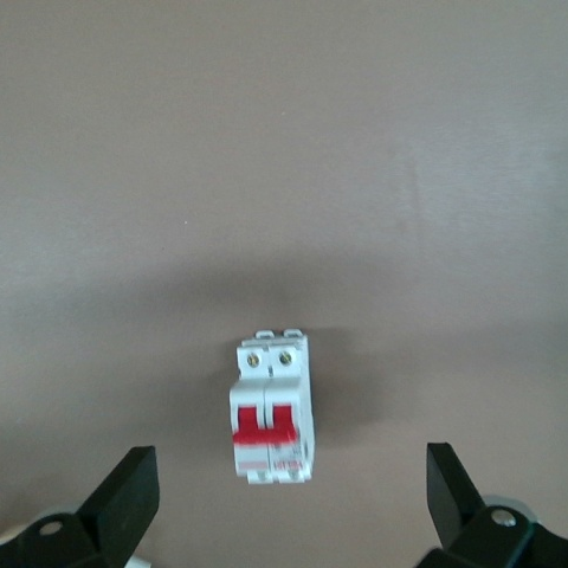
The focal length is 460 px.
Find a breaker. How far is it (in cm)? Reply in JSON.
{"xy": [270, 395], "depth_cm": 22.8}
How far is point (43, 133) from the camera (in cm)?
28.2
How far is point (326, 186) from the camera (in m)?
0.277
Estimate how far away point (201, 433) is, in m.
0.298
